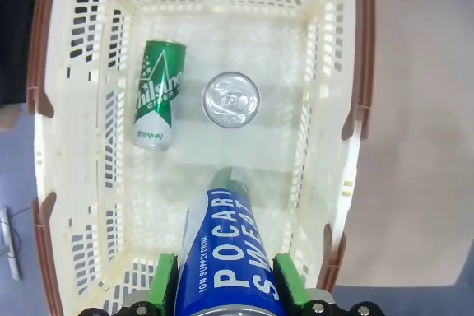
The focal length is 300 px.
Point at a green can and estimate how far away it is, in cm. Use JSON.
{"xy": [157, 95], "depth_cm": 33.5}
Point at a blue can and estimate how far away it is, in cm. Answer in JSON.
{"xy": [222, 276], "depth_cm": 11.6}
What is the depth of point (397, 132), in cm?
35.9
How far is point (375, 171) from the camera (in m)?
0.38
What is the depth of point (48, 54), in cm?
19.8
